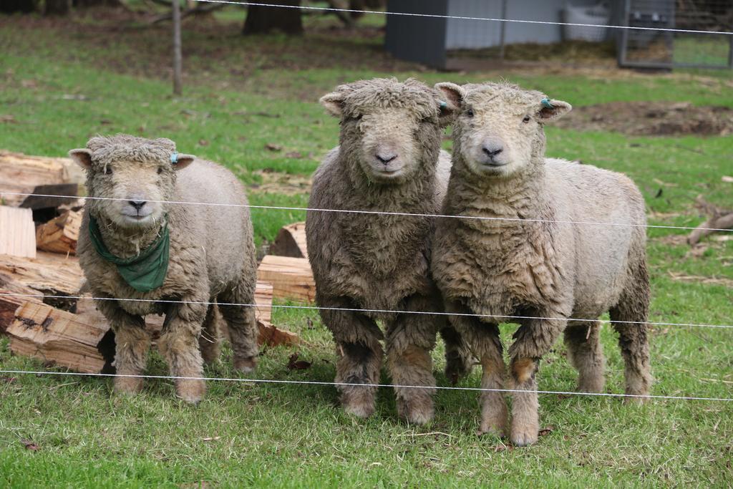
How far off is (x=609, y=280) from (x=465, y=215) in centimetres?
148

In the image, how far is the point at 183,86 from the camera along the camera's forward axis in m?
35.6

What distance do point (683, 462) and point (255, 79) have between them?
2842 cm

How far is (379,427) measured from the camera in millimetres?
11219

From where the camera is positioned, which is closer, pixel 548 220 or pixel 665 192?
pixel 548 220

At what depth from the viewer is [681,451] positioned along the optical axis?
1062 cm

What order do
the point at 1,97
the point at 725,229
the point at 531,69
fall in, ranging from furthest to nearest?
the point at 531,69 > the point at 1,97 > the point at 725,229

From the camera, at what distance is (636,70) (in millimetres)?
44125

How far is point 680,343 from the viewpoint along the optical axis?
14.6 meters

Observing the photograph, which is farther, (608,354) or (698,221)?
(698,221)

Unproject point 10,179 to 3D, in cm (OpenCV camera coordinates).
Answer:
(-331, -61, 1706)

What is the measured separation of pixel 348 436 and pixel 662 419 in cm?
210

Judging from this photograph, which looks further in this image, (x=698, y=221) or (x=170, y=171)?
(x=698, y=221)

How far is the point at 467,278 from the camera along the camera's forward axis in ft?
34.9

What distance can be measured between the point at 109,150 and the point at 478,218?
7.44 feet

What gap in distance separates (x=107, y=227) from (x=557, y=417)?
10.3 feet

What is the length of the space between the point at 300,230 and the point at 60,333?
4.73 metres

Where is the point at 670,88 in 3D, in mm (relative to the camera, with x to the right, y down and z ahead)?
(6480, -3328, 39156)

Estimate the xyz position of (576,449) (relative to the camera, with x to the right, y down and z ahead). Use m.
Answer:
(1.24, 1.21, 10.81)

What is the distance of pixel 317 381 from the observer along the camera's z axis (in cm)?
1284

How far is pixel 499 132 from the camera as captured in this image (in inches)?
400

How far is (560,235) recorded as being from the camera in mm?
10930

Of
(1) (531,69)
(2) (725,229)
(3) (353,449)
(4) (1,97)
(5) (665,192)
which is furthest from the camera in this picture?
(1) (531,69)
